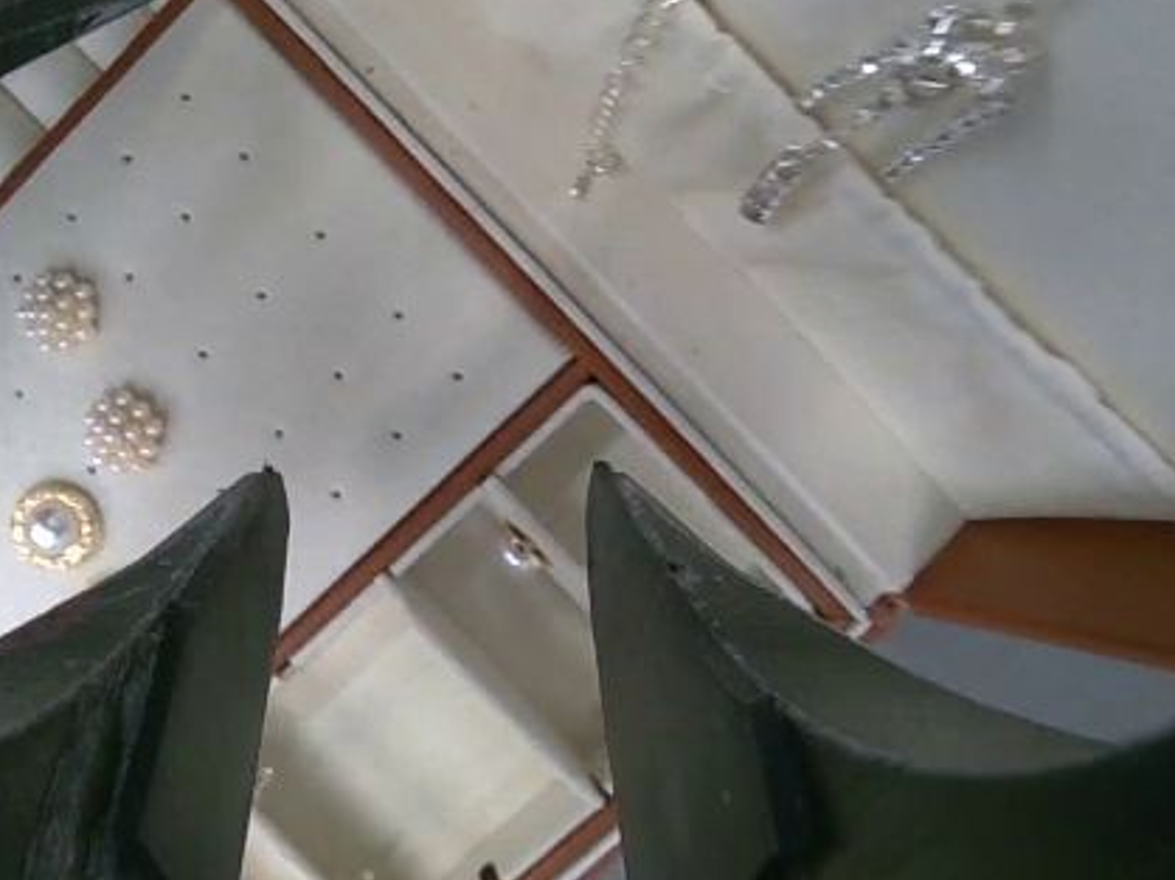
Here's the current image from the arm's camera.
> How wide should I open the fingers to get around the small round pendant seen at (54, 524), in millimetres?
16 mm
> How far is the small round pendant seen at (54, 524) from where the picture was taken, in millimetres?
195 mm
